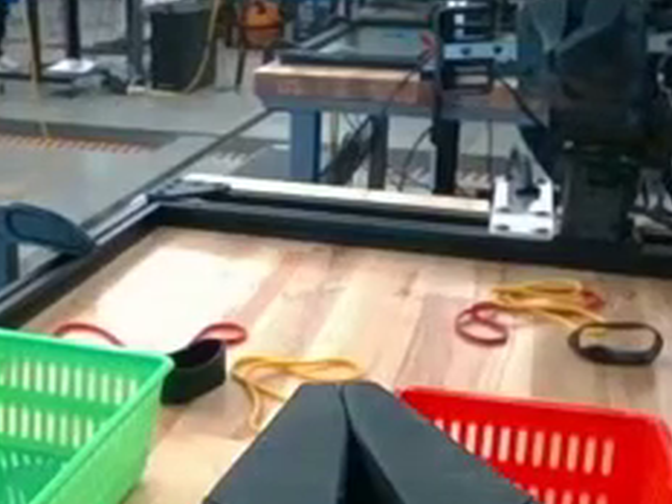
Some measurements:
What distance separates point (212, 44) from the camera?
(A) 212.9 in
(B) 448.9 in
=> A
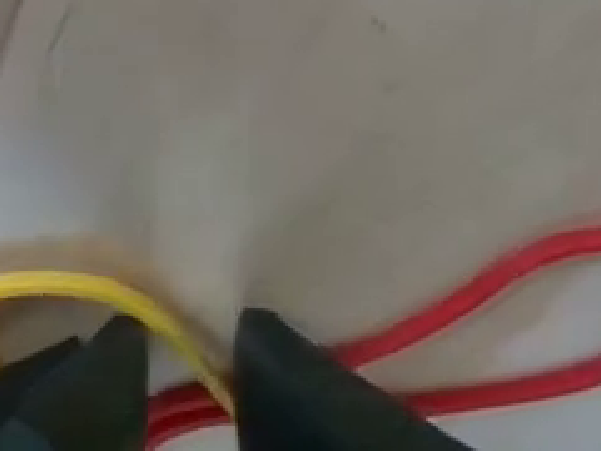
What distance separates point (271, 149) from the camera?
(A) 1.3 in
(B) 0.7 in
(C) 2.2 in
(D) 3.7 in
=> D
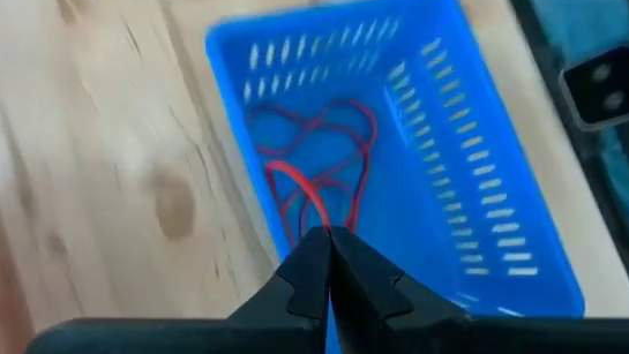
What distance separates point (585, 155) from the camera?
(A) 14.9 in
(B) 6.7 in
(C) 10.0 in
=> C
